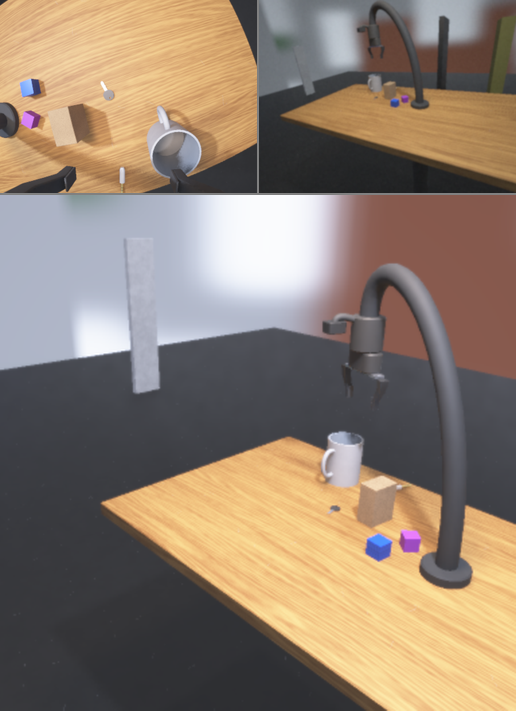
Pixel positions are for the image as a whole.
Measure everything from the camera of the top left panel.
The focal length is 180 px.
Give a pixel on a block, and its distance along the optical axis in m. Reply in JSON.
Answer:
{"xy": [30, 119], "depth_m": 0.352}

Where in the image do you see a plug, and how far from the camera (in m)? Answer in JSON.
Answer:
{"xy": [122, 178], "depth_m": 0.364}

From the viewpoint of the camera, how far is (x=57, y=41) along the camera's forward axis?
37.6 centimetres

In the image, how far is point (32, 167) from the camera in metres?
0.386

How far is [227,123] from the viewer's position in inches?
14.24

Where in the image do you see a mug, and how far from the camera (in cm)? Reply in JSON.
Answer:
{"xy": [172, 146], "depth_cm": 36.5}

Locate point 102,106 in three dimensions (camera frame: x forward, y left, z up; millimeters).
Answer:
(374, 55, -21)

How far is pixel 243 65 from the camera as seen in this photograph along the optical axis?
357mm

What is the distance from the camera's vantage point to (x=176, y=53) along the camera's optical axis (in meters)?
0.364

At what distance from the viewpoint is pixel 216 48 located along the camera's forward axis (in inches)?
14.15

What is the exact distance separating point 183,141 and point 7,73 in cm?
45.8

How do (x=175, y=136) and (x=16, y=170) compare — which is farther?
(x=16, y=170)

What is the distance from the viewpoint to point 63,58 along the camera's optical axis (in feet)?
1.233

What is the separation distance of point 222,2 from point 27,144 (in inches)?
23.48

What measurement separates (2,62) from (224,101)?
1.830 ft

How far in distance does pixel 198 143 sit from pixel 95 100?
0.734 ft

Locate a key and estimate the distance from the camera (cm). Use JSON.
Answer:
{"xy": [107, 93], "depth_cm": 36.9}

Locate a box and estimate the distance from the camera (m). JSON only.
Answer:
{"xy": [69, 125], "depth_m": 0.288}

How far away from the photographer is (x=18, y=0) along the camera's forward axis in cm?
37.9

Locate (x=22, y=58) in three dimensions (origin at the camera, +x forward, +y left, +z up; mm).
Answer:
(381, 262, 95)
